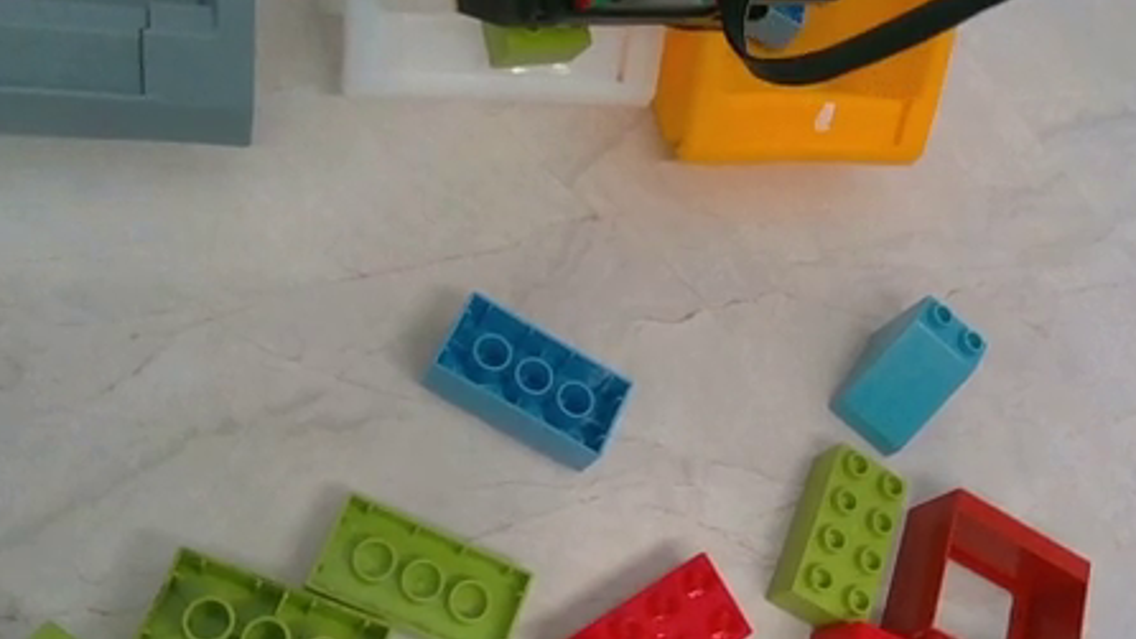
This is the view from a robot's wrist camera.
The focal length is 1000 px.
**Question:** Do you know how wide the blue brick at (515,375) is, in cm? Number only.
**Answer:** 3.7

**Question:** Please check if the lime brick at (849,515)'s width goes beyond 9 cm.
**Answer:** no

**Question:** Compute the real length of the blue brick at (515,375). (Unit: cm) Number only.
**Answer:** 6.4

**Question:** What's the camera depth reading for the blue brick at (515,375), in cm? Number only.
**Answer:** 33.4

**Question:** What is the distance between the camera and the orange bin, in cm? Number only.
**Answer:** 38.6

**Question:** What is the longest dimension of the lime brick at (849,515), in cm? Number only.
**Answer:** 6.3

